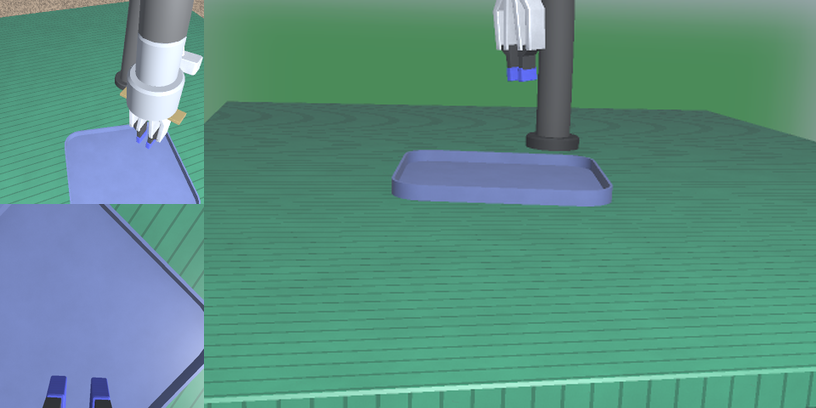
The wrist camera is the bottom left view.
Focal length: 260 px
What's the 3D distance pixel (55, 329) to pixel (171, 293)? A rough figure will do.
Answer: 0.13 metres.
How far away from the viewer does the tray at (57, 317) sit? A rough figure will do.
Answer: 0.27 metres.
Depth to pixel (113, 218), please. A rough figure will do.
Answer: 0.25 metres.
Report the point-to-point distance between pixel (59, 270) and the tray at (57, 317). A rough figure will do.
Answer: 0.05 metres.
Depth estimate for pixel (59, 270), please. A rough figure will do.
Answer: 0.26 metres.
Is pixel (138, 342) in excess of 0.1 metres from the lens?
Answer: Yes.
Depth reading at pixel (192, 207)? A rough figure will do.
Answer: 0.27 metres.
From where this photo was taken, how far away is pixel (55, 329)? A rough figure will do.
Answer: 0.27 metres.
